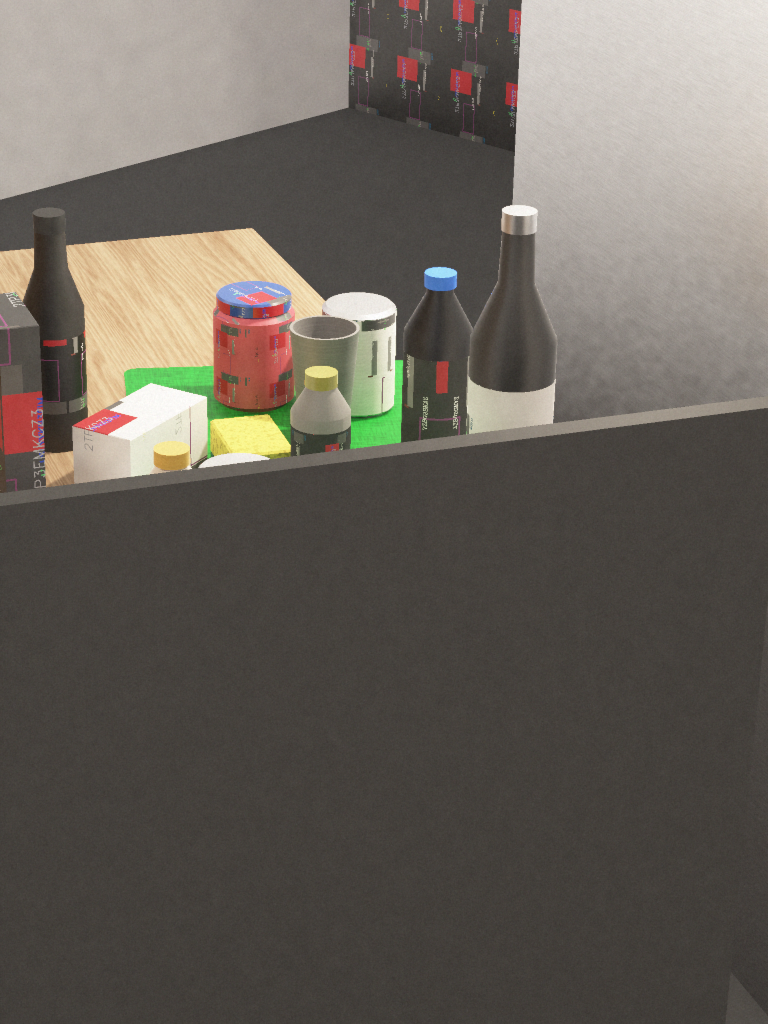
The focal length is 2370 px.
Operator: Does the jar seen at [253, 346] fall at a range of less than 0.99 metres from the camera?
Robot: no
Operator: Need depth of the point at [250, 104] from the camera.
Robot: 5.82 metres
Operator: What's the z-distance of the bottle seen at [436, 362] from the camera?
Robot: 2.21 metres
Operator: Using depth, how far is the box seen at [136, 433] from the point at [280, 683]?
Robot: 0.52 metres
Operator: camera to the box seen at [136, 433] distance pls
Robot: 2.14 metres
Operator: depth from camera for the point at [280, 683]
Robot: 1.68 metres
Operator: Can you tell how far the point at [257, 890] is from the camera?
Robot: 1.75 metres
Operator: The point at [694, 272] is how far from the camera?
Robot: 2.59 metres
